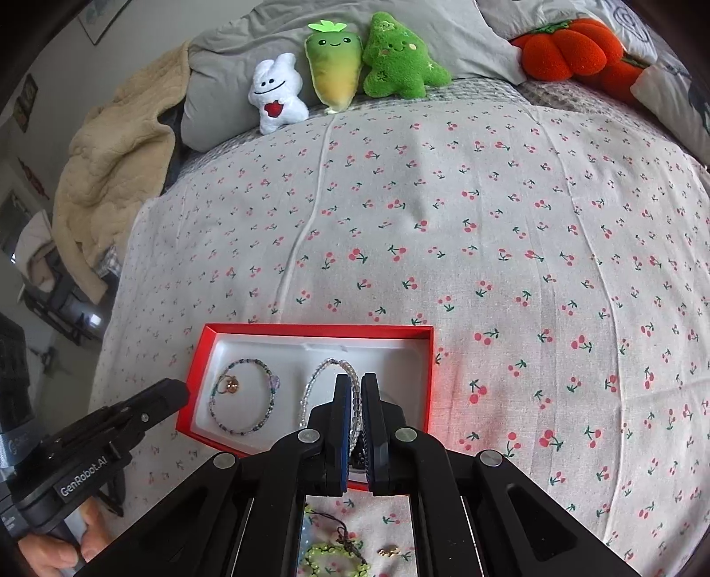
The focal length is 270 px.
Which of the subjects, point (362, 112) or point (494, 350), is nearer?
point (494, 350)

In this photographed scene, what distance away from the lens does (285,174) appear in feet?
1.08

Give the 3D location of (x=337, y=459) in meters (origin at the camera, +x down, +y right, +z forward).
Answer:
(0.042, -0.005, 0.070)

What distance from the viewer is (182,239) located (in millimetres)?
400

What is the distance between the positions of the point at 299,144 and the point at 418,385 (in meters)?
0.36

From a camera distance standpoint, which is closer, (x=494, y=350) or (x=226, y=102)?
(x=494, y=350)

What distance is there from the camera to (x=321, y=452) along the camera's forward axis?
0.07 metres

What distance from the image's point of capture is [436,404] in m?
0.18

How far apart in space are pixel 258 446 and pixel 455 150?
34.0 centimetres

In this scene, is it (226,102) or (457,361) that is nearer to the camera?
(457,361)

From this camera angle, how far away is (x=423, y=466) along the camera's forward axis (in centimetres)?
6.2

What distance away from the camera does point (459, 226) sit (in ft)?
0.76

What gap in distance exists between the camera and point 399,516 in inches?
5.57

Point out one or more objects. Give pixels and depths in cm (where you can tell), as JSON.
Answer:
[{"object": "beige blanket", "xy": [119, 151]}, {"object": "dark cord", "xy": [344, 539]}, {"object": "gold ring", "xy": [230, 385]}, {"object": "green beaded bracelet", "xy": [266, 401]}, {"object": "white tray", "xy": [386, 350], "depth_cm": 16.4}, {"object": "clear beaded bracelet", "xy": [326, 368]}]

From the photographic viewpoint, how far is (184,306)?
1.004ft

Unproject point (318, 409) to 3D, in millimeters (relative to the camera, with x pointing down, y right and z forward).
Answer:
(36, -14, 96)

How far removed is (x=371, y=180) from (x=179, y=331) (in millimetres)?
290

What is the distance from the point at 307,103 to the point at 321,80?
0.256 ft
